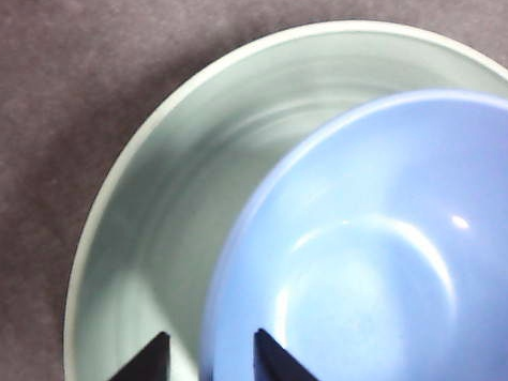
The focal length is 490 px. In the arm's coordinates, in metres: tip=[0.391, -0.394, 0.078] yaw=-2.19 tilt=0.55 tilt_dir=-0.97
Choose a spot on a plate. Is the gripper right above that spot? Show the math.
Plate: pixel (174, 195)
Where the gripper would land: (215, 344)
Error right in the image ≈ -0.008 m
Error up in the image ≈ 0.045 m
Image right, in the arm's axes = (cos(yaw), sin(yaw)) = (cos(-2.19), sin(-2.19)) = (-0.580, -0.814)
Image up, in the arm's axes = (-sin(yaw), cos(yaw)) = (0.814, -0.580)
Move = error right * image right + error up * image up = -0.008 * (-0.580, -0.814) + 0.045 * (0.814, -0.580) = (0.041, -0.020) m
Goal = tip + move = (0.391, -0.394) + (0.041, -0.020) = (0.432, -0.414) m
Distance to move = sqrt(0.041^2 + (-0.020)^2) = 0.046 m
Lined up (within 0.02 m)? 0.046 >= 0.02, so no
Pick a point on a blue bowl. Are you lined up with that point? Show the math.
Blue bowl: pixel (388, 252)
Where the gripper would land: (215, 344)
Error right in the image ≈ 0.067 m
Error up in the image ≈ 0.028 m
Image right, in the arm's axes = (cos(yaw), sin(yaw)) = (cos(-2.19), sin(-2.19)) = (-0.580, -0.814)
Image up, in the arm's axes = (-sin(yaw), cos(yaw)) = (0.814, -0.580)
Move = error right * image right + error up * image up = 0.067 * (-0.580, -0.814) + 0.028 * (0.814, -0.580) = (-0.016, -0.071) m
Goal = tip + move = (0.391, -0.394) + (-0.016, -0.071) = (0.375, -0.465) m
Distance to move = sqrt((-0.016)^2 + (-0.071)^2) = 0.073 m
Lined up (within 0.02 m)? 0.073 >= 0.02, so no
